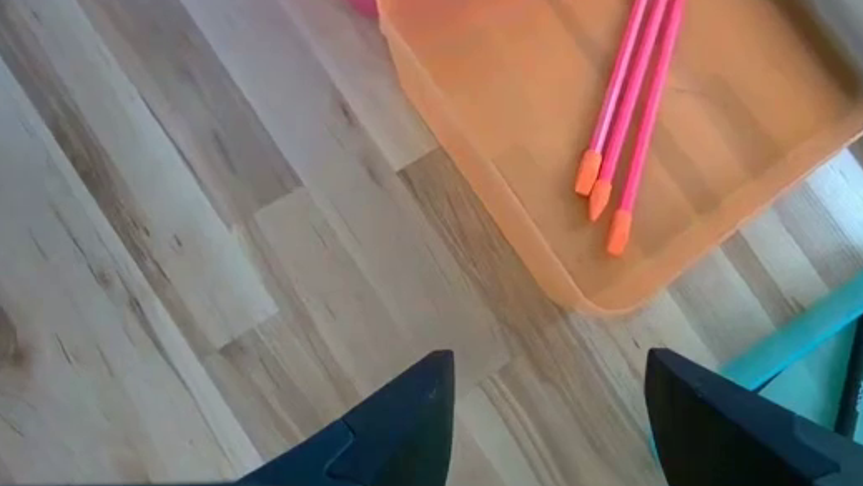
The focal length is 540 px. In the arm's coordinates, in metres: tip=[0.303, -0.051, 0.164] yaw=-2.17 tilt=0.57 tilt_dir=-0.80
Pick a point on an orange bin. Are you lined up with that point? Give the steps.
Orange bin: at (461, 79)
Where the gripper would land: (483, 381)
Offset right in the picture ≈ -0.015 m
Offset up in the picture ≈ 0.170 m
Picture right, in the arm's axes = (cos(yaw), sin(yaw)) = (cos(-2.17), sin(-2.17)) = (-0.564, -0.826)
Picture up, in the arm's axes = (-sin(yaw), cos(yaw)) = (0.826, -0.564)
Move = offset right × picture right + offset up × picture up = -0.015 × (-0.564, -0.826) + 0.170 × (0.826, -0.564) = (0.149, -0.083) m
Goal = tip + move = (0.303, -0.051) + (0.149, -0.083) = (0.452, -0.134) m
Distance to move = √(0.149² + (-0.083)²) = 0.171 m
Lined up (within 0.02 m)? 0.171 ≥ 0.02, so no
